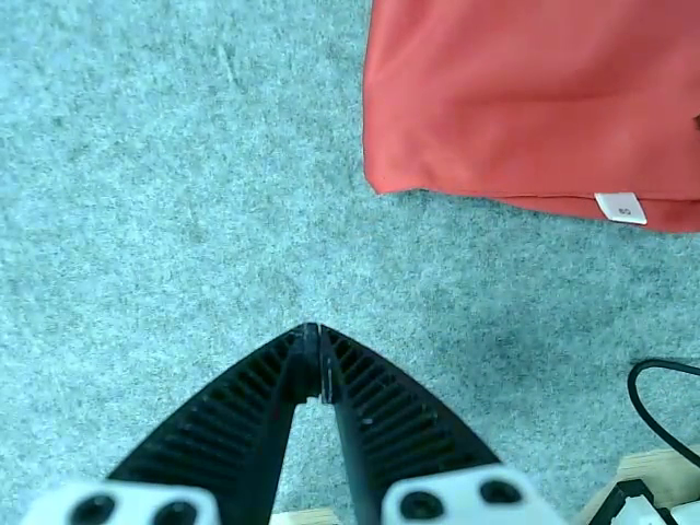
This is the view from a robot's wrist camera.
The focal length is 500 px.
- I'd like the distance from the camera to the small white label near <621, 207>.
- 21.3 cm
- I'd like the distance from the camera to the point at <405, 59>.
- 19.5 cm
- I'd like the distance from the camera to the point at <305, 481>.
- 27.6 cm
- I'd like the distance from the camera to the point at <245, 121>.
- 21.3 cm
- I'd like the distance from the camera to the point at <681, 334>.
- 24.5 cm
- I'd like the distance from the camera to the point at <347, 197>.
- 22.4 cm
